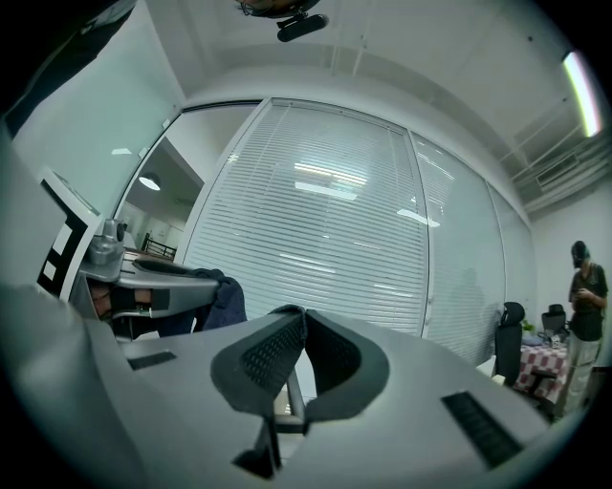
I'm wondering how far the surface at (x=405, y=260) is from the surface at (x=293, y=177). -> Somewhere around 26.0 inches.
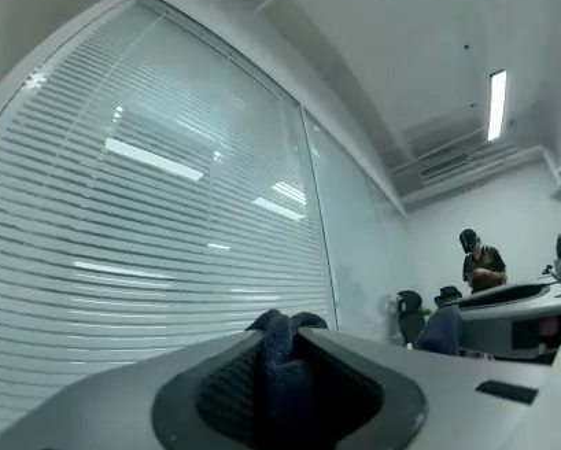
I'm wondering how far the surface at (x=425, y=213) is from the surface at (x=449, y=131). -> Somewhere around 57.1 inches.
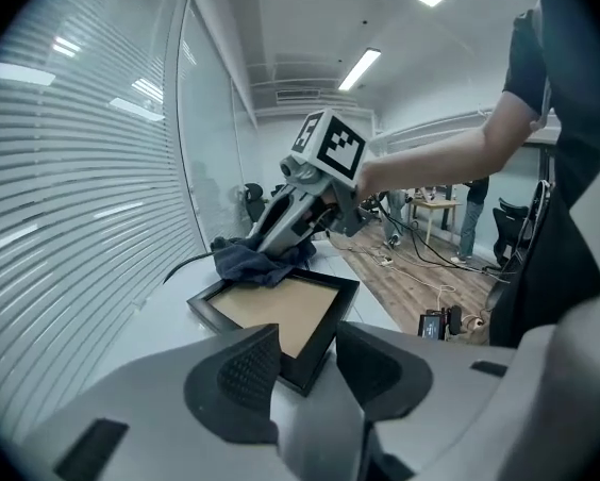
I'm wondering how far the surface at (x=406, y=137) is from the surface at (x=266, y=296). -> Somewhere around 141.9 inches.
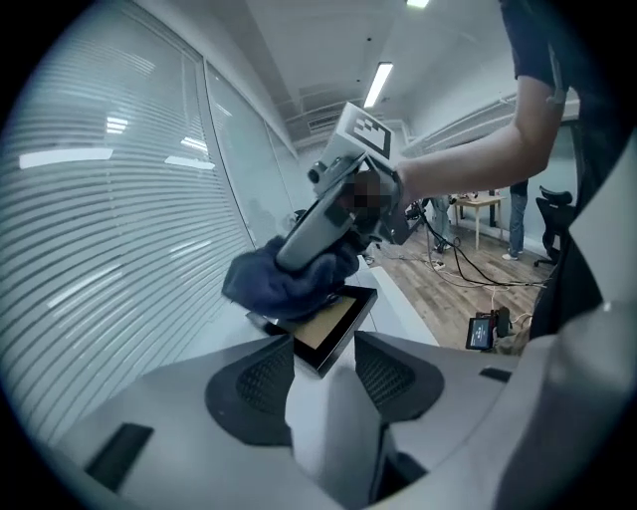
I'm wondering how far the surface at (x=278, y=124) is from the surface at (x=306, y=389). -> Somewhere around 125.9 inches.
